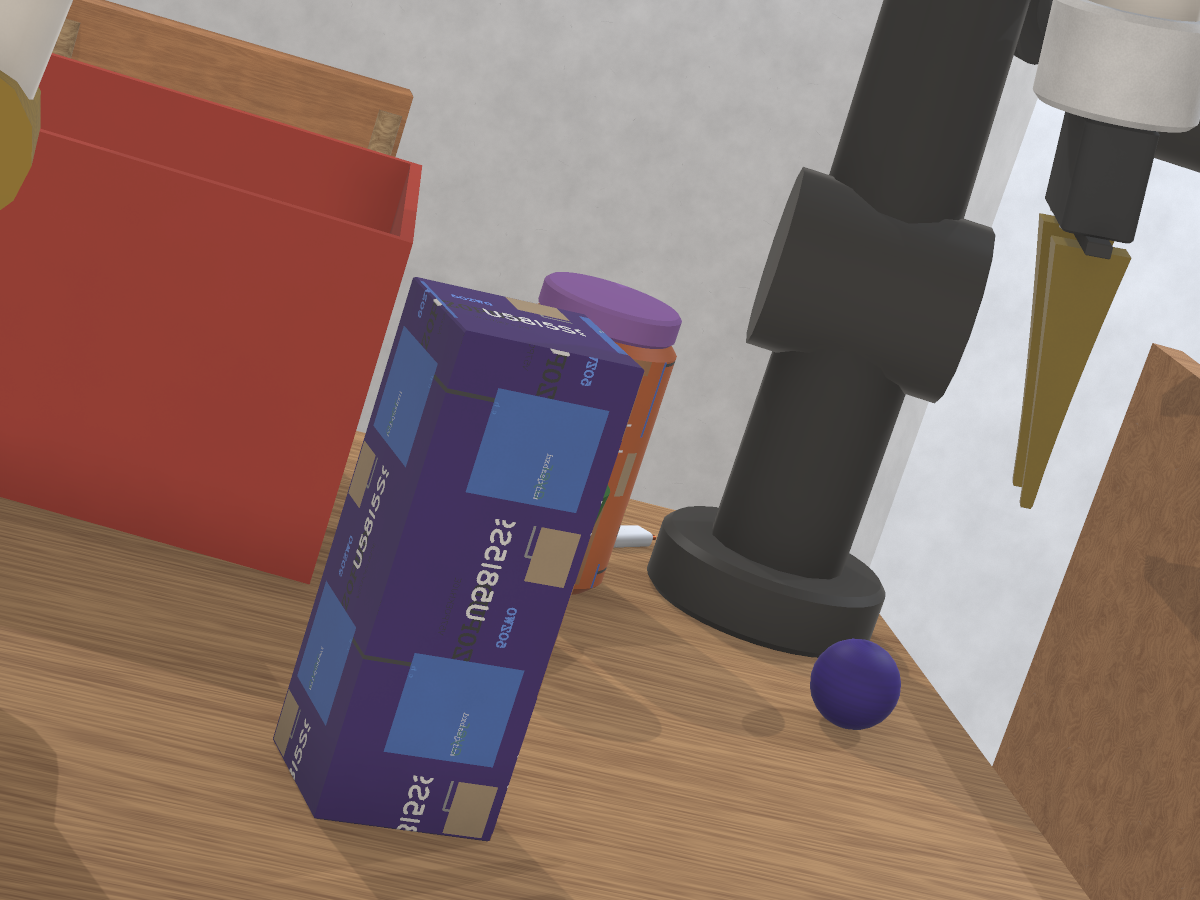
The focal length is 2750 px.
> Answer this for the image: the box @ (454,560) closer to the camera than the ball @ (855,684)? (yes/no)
yes
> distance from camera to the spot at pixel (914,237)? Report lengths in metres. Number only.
1.38
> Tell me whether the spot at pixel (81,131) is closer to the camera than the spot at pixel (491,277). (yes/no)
yes
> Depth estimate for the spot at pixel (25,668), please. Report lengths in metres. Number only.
1.09
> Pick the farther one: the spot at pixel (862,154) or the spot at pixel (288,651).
spot at pixel (862,154)
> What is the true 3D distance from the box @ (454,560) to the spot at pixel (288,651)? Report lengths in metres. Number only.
0.20
